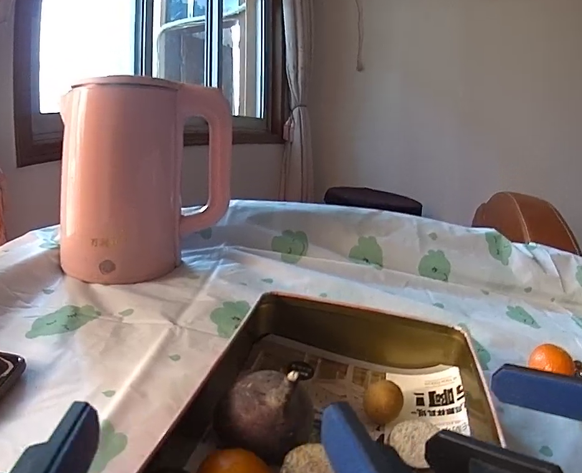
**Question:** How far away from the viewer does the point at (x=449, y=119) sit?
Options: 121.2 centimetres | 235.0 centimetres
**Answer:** 235.0 centimetres

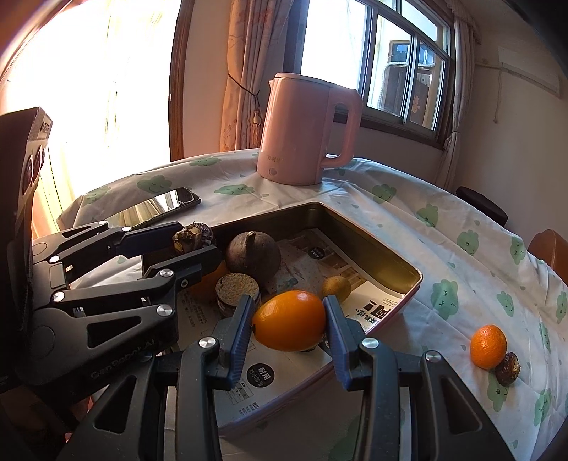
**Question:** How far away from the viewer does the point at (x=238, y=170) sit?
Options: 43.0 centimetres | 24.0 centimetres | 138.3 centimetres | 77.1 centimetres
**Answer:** 43.0 centimetres

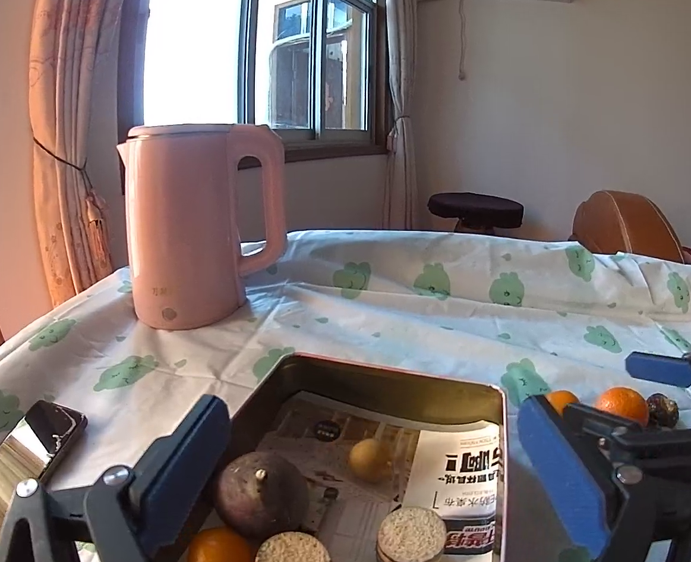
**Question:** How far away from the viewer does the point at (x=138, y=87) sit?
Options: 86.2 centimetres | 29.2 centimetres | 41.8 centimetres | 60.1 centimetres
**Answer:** 86.2 centimetres

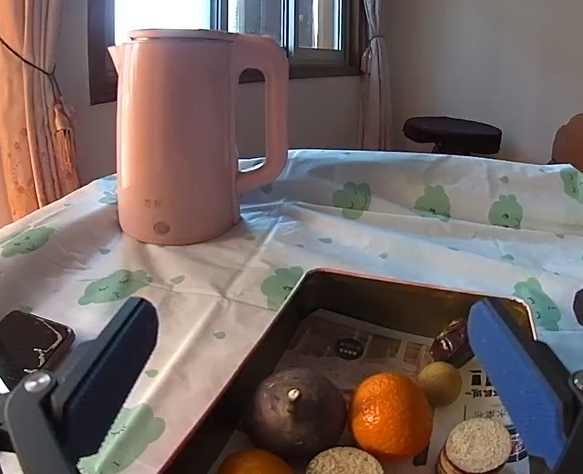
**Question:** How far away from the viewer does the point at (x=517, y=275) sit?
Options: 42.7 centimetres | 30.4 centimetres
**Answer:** 30.4 centimetres

